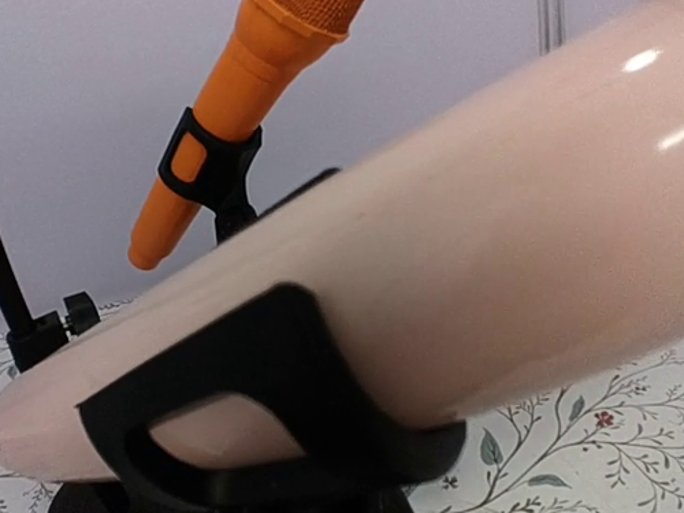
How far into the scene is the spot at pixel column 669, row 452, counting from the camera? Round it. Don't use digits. ten inches
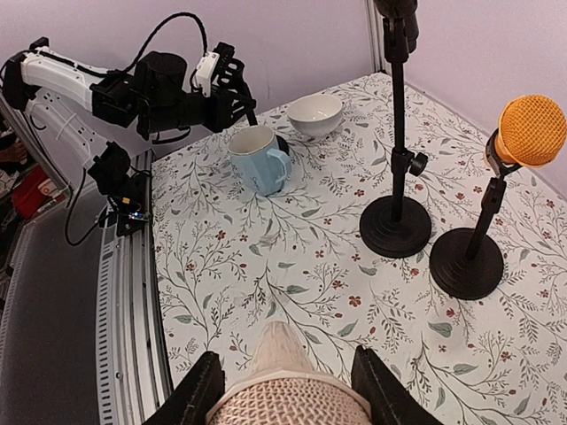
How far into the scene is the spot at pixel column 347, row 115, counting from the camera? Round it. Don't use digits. twenty-seven inches
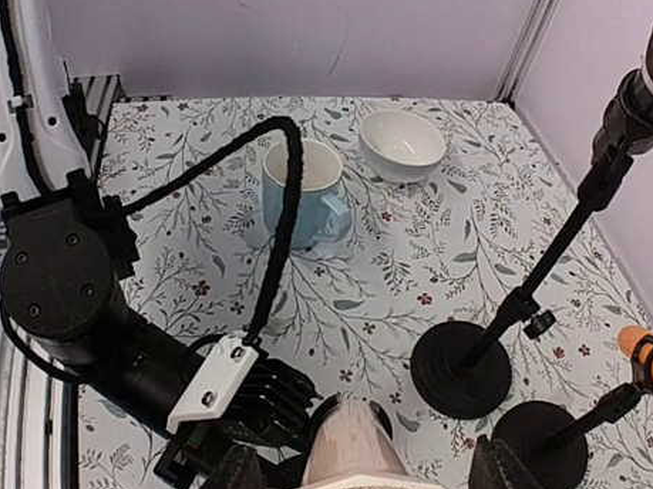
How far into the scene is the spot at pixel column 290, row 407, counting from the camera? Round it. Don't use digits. eight inches
